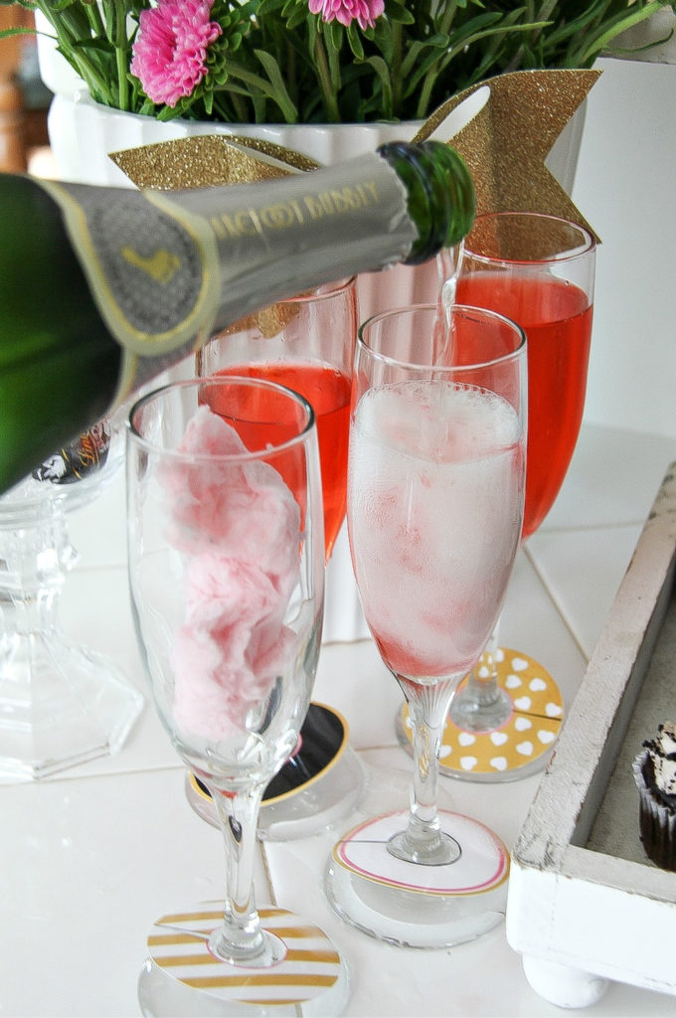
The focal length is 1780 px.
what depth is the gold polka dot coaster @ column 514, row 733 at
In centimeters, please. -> 68.4 cm
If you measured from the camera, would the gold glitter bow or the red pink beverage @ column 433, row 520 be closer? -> the red pink beverage
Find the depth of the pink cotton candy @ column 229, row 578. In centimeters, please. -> 48.4 cm
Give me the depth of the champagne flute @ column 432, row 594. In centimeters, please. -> 54.5 cm
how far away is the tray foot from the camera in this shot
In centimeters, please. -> 55.8 cm
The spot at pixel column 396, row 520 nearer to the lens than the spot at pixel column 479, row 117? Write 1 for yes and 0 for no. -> 1
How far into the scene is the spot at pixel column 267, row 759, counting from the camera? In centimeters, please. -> 52.0 cm
